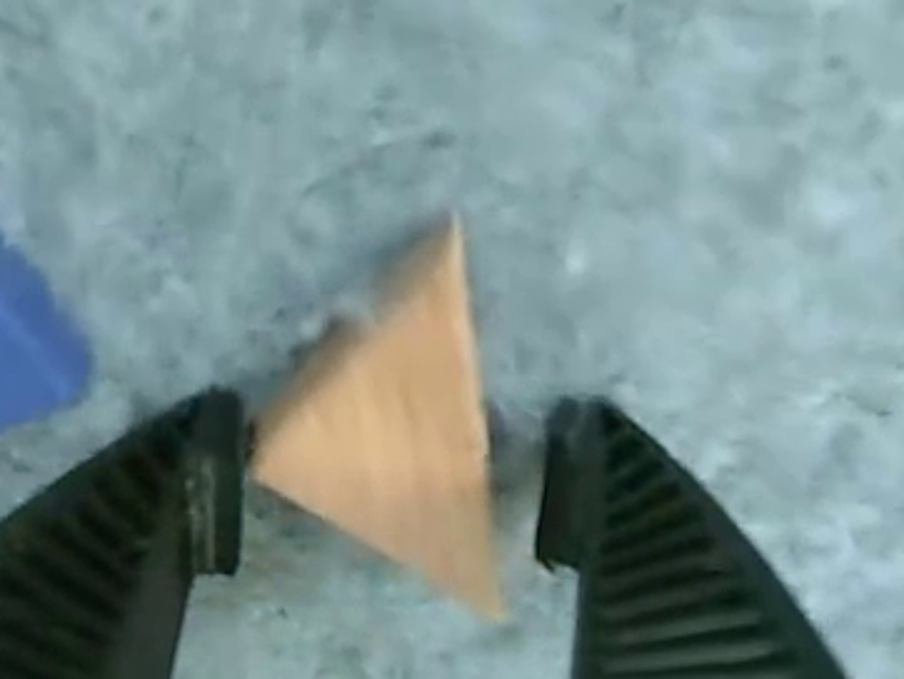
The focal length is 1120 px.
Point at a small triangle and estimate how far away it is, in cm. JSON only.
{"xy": [375, 440], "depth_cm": 11.1}
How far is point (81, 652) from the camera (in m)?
0.088
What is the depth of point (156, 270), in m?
0.110
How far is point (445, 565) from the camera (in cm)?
11.9
